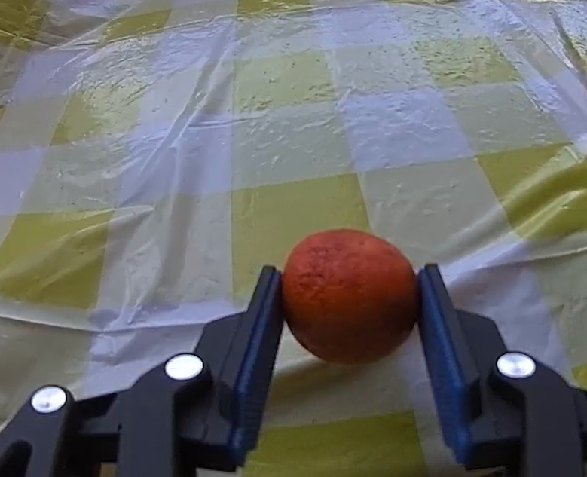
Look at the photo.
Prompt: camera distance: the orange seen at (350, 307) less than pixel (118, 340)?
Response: Yes.

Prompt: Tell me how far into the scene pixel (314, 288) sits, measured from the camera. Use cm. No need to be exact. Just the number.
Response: 11

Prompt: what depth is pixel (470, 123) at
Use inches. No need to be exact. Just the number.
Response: 9

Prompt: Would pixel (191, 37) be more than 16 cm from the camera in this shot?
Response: Yes.

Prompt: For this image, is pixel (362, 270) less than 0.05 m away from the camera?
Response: No.

